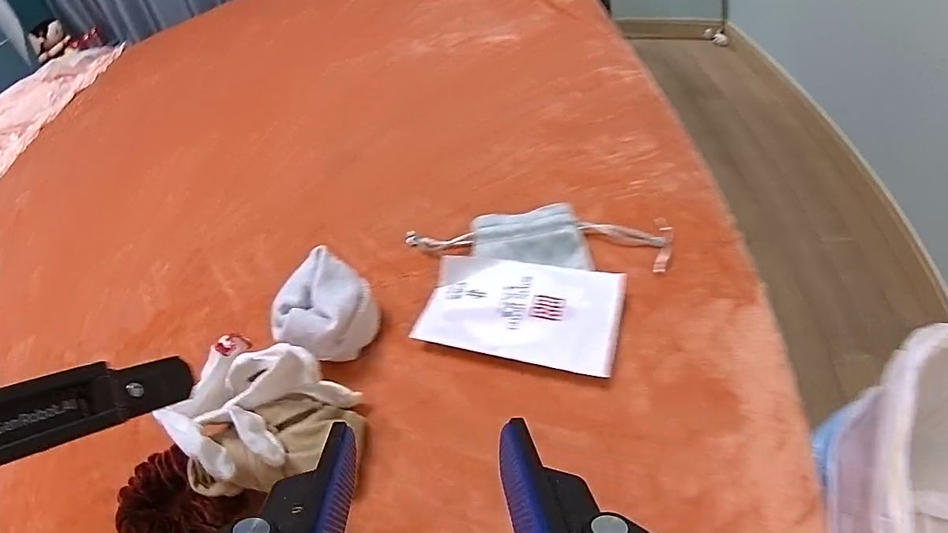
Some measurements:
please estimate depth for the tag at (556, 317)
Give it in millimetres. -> 265 mm
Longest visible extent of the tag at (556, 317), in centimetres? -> 11.0 cm
